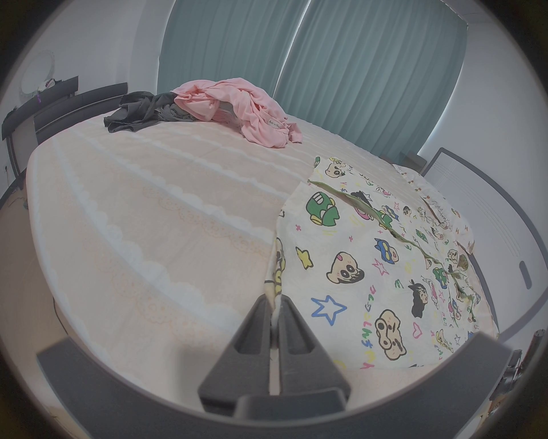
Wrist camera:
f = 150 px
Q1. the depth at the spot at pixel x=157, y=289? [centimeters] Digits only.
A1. 7.8

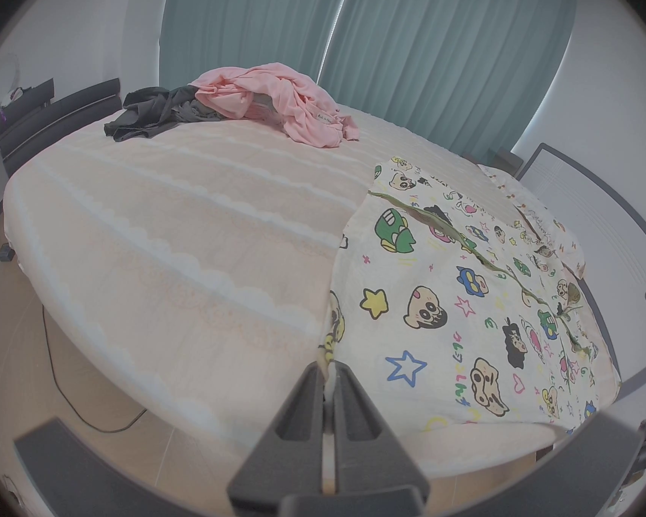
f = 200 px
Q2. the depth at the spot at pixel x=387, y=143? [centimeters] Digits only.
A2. 53.1

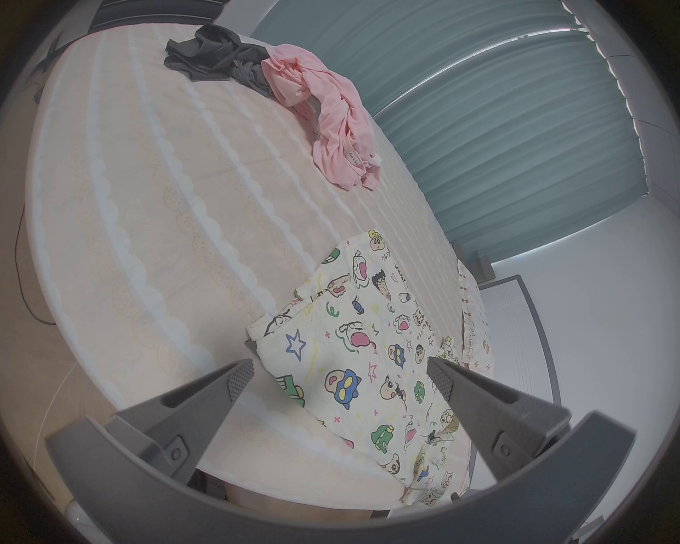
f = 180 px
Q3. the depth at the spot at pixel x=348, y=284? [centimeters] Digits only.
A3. 23.5

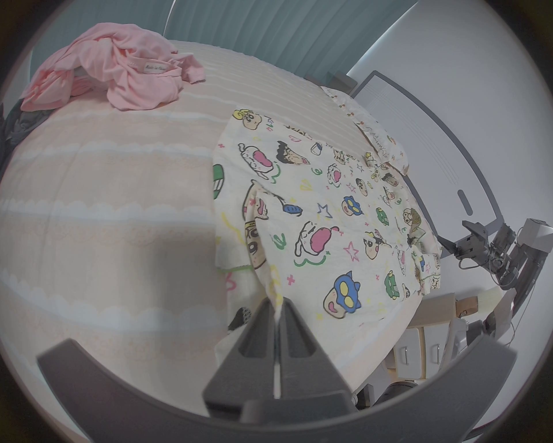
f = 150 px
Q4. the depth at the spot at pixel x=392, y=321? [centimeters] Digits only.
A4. 16.3

